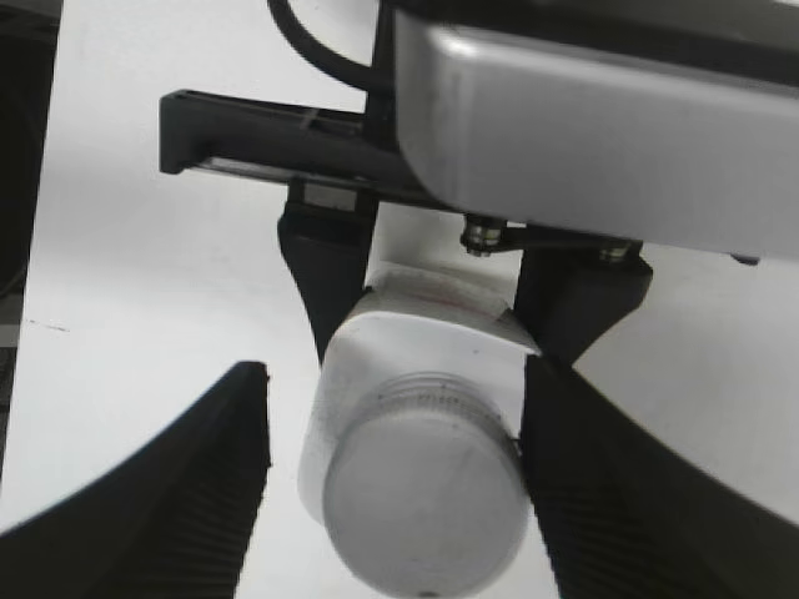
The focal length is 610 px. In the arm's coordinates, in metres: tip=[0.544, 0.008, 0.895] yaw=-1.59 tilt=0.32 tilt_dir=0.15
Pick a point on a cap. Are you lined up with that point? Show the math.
Cap: at (425, 503)
Going straight down, the gripper lands at: (396, 404)
Offset right in the picture ≈ 0.005 m
Offset up in the picture ≈ -0.014 m
Picture right, in the arm's axes = (cos(yaw), sin(yaw)) = (cos(-1.59), sin(-1.59)) = (-0.019, -1.000)
Picture up, in the arm's axes = (-sin(yaw), cos(yaw)) = (1.000, -0.019)
Move = offset right * picture right + offset up * picture up = 0.005 * (-0.019, -1.000) + (-0.014) * (1.000, -0.019) = (-0.014, -0.005) m
Target = tip + move = (0.544, 0.008) + (-0.014, -0.005) = (0.530, 0.003) m
Length of the move = sqrt((-0.014)^2 + (-0.005)^2) = 0.015 m
Lined up (within 0.02 m)? 0.015 < 0.02, so yes
